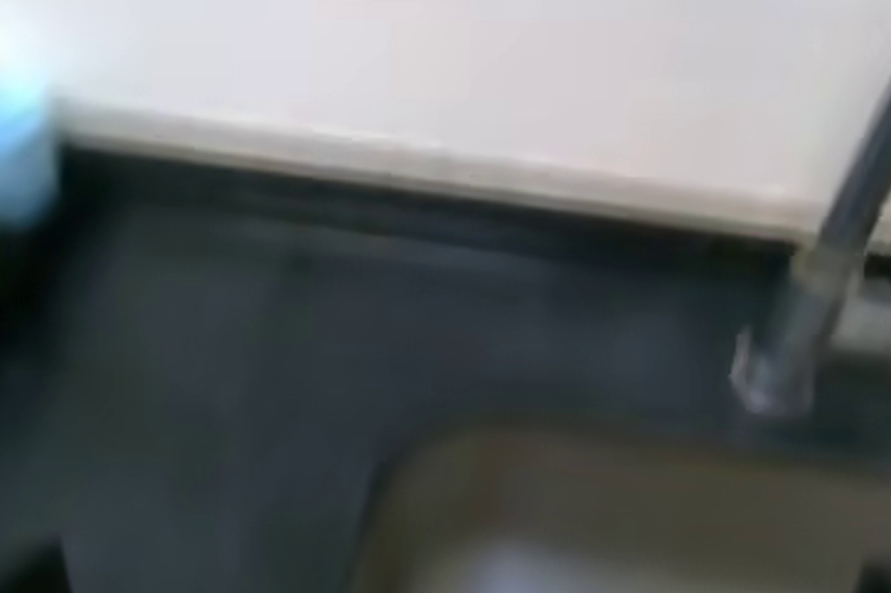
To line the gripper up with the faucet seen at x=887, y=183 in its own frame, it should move 0.19m right and 0.05m down.
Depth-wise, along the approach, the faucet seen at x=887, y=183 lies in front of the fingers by 0.29m.
